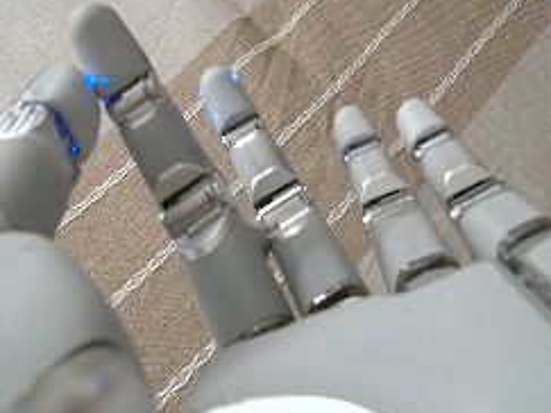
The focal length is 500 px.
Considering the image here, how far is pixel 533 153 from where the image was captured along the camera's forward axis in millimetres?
631

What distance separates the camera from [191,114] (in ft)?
2.068

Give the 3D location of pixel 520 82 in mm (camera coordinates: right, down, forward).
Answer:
(327, -153, 664)

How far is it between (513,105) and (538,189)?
0.358 ft

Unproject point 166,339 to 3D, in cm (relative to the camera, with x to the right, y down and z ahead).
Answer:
(-11.6, 12.8, 54.8)

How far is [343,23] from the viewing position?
2.255 feet

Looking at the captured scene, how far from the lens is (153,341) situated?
21.54 inches

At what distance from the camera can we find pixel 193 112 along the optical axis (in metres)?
0.633

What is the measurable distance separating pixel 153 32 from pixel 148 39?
0.036 ft

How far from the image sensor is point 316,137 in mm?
624

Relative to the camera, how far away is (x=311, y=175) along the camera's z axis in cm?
60.4

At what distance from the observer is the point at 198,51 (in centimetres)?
65.8

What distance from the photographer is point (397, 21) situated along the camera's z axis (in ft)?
2.265

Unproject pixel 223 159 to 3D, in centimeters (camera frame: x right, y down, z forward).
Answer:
(-6.4, -5.3, 61.4)
